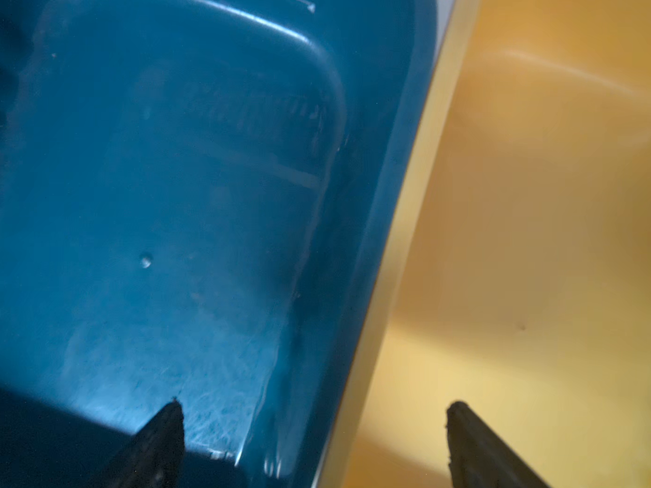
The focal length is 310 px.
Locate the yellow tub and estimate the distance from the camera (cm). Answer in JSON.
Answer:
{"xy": [573, 253], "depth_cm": 14.3}

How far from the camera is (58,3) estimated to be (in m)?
0.122

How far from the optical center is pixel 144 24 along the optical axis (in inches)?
5.10

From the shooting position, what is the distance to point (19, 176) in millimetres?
127

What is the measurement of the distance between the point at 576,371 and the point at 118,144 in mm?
221

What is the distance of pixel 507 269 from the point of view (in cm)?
14.1

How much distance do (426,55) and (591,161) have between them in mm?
110

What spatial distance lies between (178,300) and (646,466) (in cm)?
21.7

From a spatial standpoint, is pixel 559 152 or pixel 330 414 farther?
pixel 559 152

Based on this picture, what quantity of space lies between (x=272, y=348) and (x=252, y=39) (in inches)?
4.88

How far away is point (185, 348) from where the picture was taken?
13.4cm

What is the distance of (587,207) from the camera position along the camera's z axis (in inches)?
5.62

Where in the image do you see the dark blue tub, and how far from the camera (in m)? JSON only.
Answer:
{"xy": [161, 206], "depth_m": 0.132}

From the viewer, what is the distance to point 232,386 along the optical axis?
135mm

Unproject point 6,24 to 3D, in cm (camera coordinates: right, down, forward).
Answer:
(-11.8, -7.6, 11.1)

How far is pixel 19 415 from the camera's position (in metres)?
0.130

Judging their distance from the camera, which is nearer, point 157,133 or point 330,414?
point 330,414

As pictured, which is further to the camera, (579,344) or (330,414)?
(579,344)

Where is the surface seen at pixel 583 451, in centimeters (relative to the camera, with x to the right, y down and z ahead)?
(11.5, 8.6, 14.4)
